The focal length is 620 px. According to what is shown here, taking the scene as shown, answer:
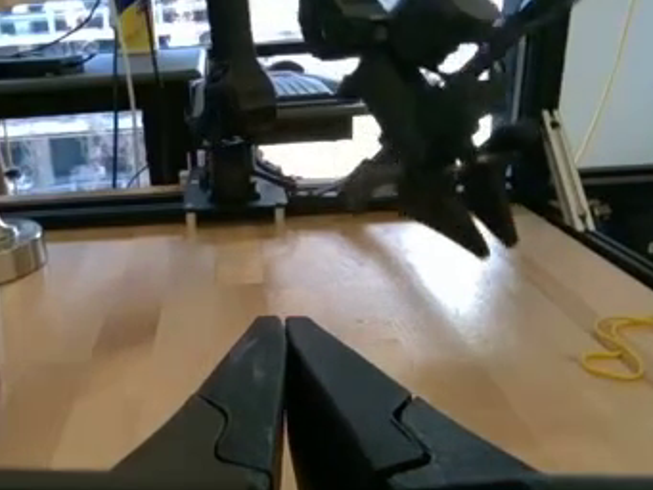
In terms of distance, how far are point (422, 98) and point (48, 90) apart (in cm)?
75.1

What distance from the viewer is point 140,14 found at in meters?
1.251

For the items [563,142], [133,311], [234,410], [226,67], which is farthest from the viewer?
[563,142]

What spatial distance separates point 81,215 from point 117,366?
341 millimetres

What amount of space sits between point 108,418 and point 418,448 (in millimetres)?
362

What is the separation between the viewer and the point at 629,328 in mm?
515

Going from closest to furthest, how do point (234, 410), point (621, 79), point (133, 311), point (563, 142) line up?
1. point (234, 410)
2. point (133, 311)
3. point (563, 142)
4. point (621, 79)

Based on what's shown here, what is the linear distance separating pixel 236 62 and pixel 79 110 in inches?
19.50

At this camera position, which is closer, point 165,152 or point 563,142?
point 563,142

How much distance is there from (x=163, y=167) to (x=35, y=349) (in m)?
0.715

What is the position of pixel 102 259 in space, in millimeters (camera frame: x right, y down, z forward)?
(-237, 15, 628)

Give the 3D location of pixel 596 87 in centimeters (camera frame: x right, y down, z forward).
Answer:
(118.8, -71.1, 300.6)

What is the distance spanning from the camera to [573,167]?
749 mm

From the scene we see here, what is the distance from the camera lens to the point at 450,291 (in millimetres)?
567

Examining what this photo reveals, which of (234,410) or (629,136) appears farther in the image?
(629,136)

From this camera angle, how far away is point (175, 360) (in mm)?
450

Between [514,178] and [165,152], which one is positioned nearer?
[514,178]

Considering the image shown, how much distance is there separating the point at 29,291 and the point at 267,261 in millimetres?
234

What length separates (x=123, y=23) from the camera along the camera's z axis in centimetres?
125.0

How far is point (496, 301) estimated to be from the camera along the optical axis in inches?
21.77

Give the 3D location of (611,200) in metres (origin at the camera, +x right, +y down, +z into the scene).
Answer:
(0.338, -0.055, 0.813)

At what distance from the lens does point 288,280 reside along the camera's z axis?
588mm

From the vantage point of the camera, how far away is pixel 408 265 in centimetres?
62.2
